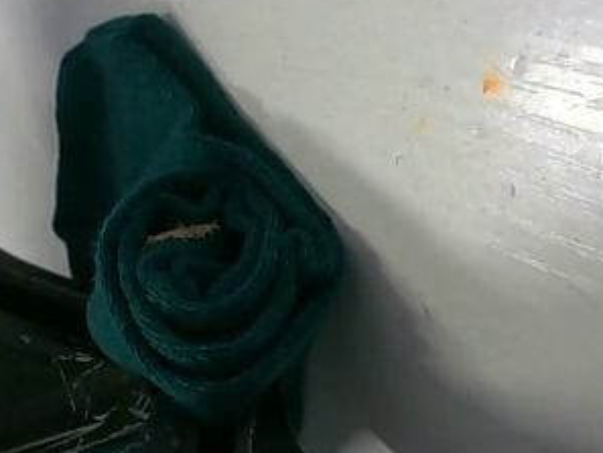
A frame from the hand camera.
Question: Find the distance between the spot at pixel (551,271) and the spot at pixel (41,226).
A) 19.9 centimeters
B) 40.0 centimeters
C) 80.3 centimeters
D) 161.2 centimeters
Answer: A

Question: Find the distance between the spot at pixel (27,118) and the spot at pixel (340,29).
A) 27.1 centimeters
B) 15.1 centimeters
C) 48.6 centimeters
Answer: B

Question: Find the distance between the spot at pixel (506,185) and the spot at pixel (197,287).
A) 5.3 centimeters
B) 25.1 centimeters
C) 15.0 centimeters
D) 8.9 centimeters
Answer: A

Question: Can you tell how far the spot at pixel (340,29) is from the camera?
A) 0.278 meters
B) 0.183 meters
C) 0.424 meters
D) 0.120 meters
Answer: D

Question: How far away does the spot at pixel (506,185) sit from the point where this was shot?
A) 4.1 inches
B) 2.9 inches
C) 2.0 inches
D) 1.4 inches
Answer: A

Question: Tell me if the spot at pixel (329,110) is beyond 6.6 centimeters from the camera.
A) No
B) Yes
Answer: B

